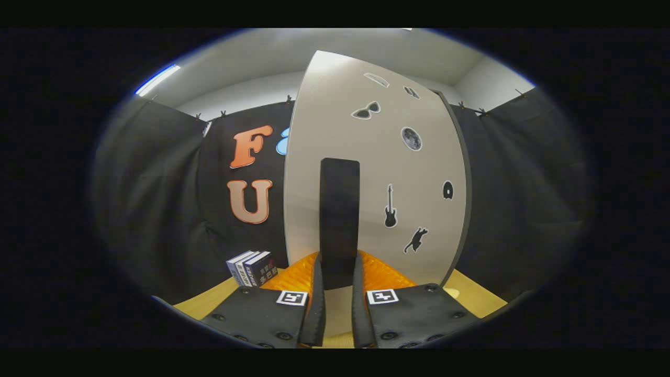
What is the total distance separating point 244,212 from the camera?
84.0 cm

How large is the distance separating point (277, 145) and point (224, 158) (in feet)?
1.239

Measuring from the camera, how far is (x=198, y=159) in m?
0.820

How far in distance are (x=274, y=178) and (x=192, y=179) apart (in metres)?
0.603

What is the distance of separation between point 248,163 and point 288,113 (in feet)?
1.347

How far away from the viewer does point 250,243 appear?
0.841 meters

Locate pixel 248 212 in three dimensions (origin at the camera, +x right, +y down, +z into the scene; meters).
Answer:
(-0.495, 0.106, 0.839)

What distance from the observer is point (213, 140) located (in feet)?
2.825

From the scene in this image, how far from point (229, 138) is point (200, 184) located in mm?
386

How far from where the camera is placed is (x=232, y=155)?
86.3cm

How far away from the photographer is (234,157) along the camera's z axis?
86.1cm

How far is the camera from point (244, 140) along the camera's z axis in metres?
0.865

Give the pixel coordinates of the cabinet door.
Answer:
(398, 173)

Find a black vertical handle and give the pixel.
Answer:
[339, 209]

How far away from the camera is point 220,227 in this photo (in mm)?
870

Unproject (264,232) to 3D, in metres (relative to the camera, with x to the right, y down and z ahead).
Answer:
(-0.392, 0.222, 0.824)
